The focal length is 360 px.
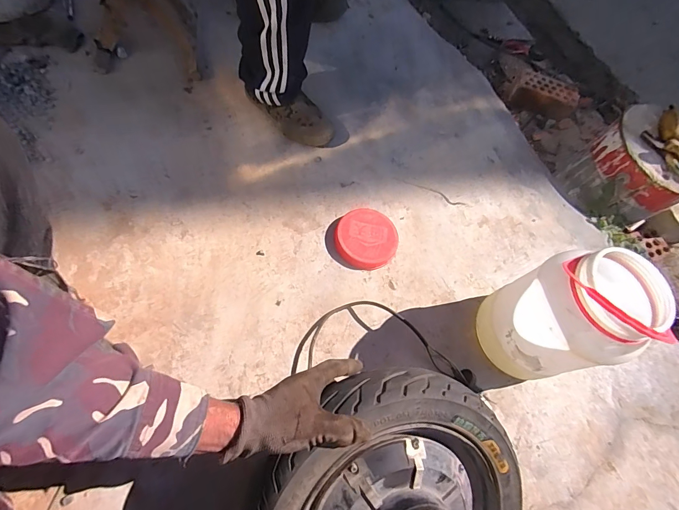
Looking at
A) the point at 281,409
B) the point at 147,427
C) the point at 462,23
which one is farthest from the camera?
the point at 462,23

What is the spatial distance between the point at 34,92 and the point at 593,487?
132.6 cm

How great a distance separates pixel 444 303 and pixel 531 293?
0.194 meters

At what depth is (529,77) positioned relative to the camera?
1319mm

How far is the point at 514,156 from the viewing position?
3.200ft

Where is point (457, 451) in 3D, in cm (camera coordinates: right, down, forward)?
(14.9, 24.9, 45.7)

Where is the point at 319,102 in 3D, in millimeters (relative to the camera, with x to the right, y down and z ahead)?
(-49, -379, 898)

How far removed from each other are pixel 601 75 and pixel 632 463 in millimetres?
1469

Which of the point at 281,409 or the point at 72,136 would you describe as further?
the point at 72,136

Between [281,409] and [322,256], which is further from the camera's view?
[322,256]

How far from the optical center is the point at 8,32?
2.622 ft

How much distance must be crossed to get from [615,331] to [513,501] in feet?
0.850

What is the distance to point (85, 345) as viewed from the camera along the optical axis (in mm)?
311

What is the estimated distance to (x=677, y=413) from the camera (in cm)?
73.1

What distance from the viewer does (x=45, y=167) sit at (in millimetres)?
701

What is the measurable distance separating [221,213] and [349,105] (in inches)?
17.30

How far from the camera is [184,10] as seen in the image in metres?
0.892

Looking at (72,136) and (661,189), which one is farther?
(661,189)

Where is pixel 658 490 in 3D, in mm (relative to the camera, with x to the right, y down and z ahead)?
(579, 427, 655)

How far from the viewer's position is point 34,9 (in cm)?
82.4

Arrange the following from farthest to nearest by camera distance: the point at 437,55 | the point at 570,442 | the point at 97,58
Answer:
the point at 437,55
the point at 97,58
the point at 570,442

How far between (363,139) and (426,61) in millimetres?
389

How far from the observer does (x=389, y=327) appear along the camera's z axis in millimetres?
684
